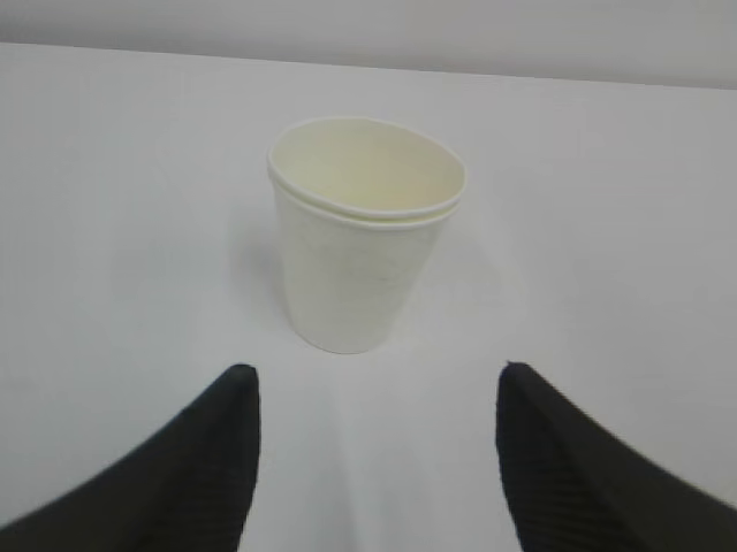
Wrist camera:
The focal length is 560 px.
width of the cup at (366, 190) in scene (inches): 2.6
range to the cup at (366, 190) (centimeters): 25.6
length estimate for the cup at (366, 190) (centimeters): 9.5
